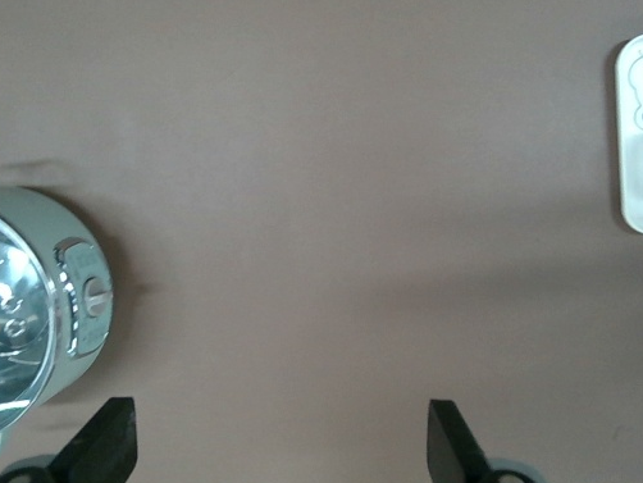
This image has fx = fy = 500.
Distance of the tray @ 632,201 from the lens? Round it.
Its depth is about 57 centimeters.

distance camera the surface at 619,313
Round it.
I'd estimate 59 centimeters.

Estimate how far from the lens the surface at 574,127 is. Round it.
57 centimeters.

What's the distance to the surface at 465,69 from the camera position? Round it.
It's about 56 centimeters away.

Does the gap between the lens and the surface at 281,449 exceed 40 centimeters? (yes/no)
Yes.

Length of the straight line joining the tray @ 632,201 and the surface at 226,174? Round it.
Best guess: 47 centimeters.

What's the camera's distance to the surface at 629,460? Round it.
61 centimeters from the camera.

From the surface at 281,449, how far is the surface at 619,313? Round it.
Somewhere around 44 centimeters.

